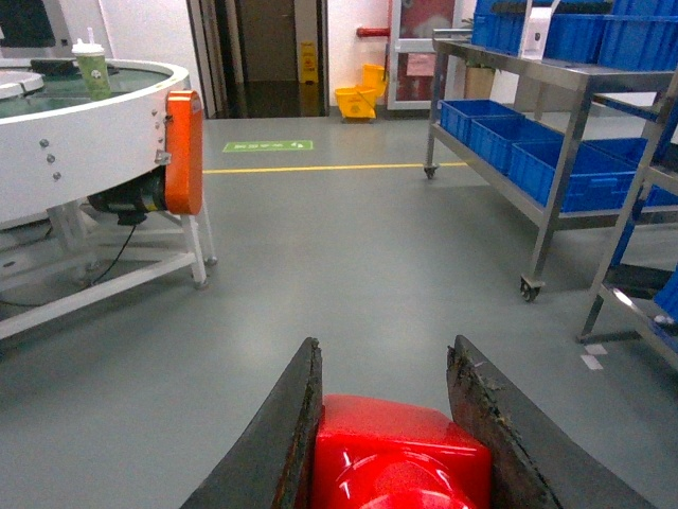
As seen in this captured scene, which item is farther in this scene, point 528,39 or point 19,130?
point 528,39

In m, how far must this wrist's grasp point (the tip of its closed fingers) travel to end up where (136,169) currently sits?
1.491

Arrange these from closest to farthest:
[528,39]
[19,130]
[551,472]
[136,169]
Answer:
[551,472] < [19,130] < [136,169] < [528,39]

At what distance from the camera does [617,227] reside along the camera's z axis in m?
1.365

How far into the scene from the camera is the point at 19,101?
1.476 m

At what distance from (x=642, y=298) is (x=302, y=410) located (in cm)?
180.5

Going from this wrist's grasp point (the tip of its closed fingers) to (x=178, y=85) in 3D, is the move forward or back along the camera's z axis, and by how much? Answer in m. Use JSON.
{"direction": "forward", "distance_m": 1.507}

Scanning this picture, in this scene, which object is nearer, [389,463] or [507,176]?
[389,463]

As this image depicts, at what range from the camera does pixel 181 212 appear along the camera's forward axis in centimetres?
154.5

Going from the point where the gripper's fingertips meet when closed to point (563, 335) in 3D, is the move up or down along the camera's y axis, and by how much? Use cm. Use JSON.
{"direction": "down", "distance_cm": 25.0}

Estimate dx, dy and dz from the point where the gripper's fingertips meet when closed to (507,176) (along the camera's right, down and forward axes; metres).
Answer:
(0.757, -0.439, 1.899)

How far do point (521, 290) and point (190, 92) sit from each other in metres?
1.528

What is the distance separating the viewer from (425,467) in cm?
7.1

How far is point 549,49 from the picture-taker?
1883 mm

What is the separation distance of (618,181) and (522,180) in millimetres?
362

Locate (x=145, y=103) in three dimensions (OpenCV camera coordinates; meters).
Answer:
(-0.645, -0.523, 1.374)

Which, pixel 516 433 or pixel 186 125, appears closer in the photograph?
pixel 516 433

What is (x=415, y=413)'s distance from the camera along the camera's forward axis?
0.092 m

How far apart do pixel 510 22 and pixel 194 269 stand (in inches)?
74.14

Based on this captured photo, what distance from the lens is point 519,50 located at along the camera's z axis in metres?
1.904

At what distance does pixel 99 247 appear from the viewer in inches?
74.42

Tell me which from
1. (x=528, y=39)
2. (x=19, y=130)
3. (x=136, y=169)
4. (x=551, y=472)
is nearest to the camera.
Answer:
(x=551, y=472)

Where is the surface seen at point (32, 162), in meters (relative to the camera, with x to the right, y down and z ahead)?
(-0.817, -0.268, 1.110)

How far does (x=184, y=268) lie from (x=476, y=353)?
211.2 cm

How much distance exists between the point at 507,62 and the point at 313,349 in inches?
83.17

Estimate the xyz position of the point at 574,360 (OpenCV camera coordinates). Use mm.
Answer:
(824, 341, 1523)

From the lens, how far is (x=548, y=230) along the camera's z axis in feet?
5.362
